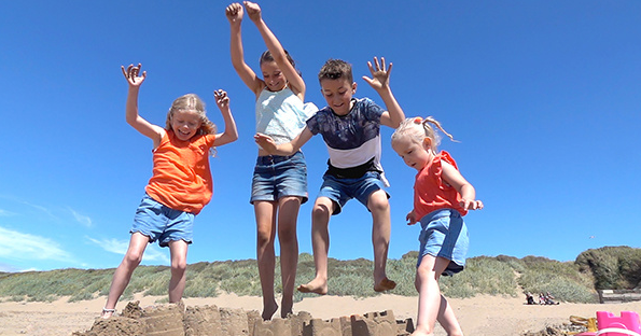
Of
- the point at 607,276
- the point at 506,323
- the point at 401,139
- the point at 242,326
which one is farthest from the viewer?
the point at 607,276

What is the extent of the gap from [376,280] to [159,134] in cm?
234

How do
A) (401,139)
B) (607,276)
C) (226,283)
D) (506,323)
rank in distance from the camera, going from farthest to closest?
(607,276) > (226,283) > (506,323) > (401,139)

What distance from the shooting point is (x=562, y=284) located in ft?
47.1

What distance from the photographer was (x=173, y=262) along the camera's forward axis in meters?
3.73

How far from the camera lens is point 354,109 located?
3854 mm

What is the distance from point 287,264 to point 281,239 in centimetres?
23

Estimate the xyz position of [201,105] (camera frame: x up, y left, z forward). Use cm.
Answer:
(59, 111, 435)

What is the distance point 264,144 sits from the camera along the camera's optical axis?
3.78m

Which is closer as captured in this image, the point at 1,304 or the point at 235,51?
the point at 235,51

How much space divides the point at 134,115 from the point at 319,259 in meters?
2.15

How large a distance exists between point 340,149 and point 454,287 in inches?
411

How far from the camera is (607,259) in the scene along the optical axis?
19.7 meters

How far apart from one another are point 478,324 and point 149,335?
6.22 metres

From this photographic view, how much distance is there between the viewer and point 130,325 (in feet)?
9.01

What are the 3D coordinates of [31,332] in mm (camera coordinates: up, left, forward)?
(-2242, 3941, 6313)

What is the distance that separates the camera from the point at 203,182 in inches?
163

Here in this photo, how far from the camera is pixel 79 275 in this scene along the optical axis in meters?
20.7

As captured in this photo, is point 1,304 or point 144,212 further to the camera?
point 1,304

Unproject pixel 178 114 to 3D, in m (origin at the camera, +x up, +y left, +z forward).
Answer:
(0.48, 1.29, 4.19)

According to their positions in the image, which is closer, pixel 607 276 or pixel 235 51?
pixel 235 51

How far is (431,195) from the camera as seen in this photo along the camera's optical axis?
3262 millimetres

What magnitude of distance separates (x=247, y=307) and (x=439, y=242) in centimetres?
959
